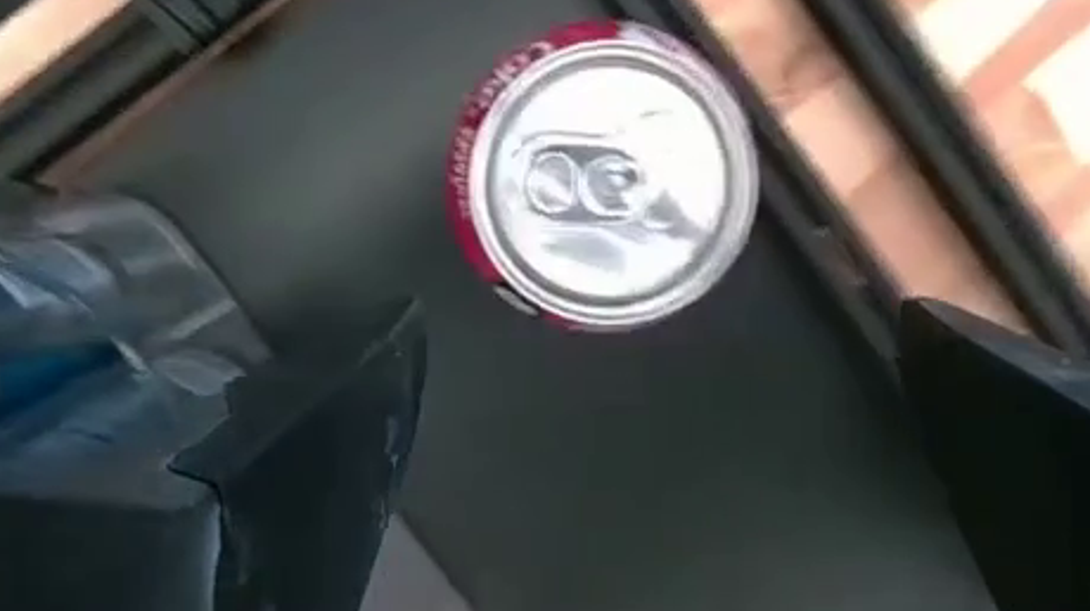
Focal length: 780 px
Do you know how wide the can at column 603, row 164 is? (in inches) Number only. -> 2.3
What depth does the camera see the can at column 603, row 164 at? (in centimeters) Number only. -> 14.2
